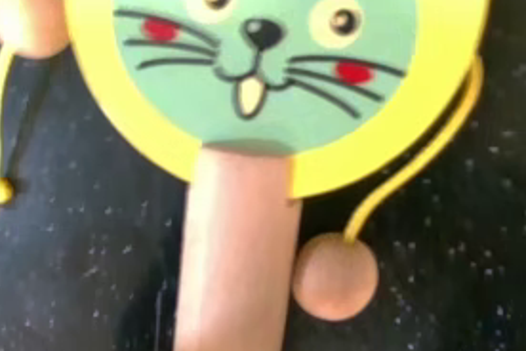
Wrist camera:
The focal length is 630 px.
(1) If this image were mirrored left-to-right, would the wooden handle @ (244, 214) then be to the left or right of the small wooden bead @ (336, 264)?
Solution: Right.
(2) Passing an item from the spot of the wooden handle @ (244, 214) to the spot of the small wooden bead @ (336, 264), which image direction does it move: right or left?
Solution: Right.
